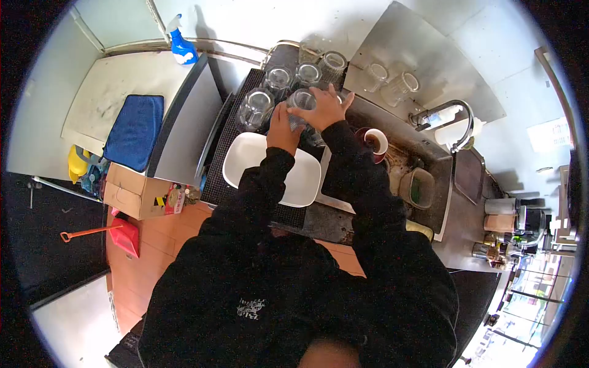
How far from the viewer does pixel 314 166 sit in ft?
1.600

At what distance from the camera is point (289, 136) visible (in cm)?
39.8

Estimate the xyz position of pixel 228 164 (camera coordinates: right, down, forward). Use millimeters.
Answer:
(-153, -63, 420)

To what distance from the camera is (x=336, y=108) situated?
0.355m

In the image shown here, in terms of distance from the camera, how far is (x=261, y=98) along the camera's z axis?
403mm

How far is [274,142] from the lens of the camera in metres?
0.401

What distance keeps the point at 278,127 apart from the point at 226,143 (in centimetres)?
16.6

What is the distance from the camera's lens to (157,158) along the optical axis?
520mm

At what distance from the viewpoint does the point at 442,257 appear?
569mm

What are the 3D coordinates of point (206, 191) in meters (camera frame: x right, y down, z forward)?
(-0.229, -0.002, 0.456)

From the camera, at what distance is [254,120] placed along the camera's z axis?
1.360ft

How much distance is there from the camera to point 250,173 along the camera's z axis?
389 millimetres

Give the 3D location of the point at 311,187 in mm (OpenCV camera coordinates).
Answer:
(44, -11, 482)
